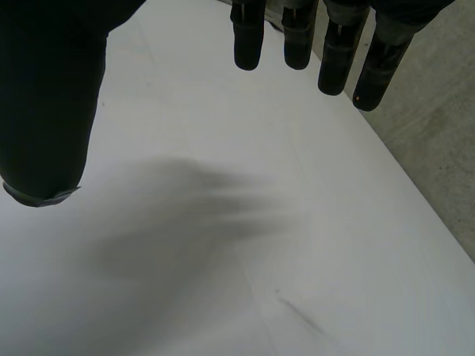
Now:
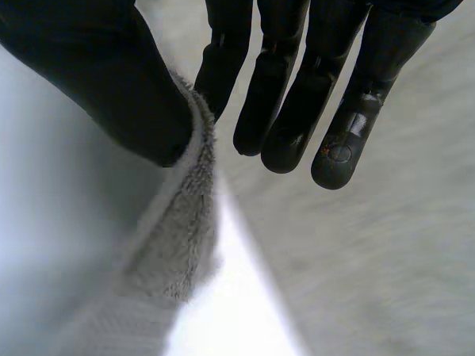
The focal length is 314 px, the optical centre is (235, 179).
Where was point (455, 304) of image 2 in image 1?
out of view
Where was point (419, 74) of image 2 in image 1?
out of view
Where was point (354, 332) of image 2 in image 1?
out of view
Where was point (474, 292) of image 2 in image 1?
out of view
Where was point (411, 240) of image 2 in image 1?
out of view
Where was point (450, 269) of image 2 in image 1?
out of view
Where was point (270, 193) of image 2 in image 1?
[452, 132]
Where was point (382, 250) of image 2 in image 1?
out of view
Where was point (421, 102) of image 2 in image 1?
out of view
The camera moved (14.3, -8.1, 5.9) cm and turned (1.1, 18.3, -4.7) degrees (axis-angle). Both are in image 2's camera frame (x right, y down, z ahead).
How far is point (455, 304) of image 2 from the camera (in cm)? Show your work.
Same point in image 1: out of view, so can't triangulate
Depth ~ 47.3 cm
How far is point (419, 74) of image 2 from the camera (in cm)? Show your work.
Same point in image 1: out of view, so can't triangulate
Depth ~ 52.0 cm
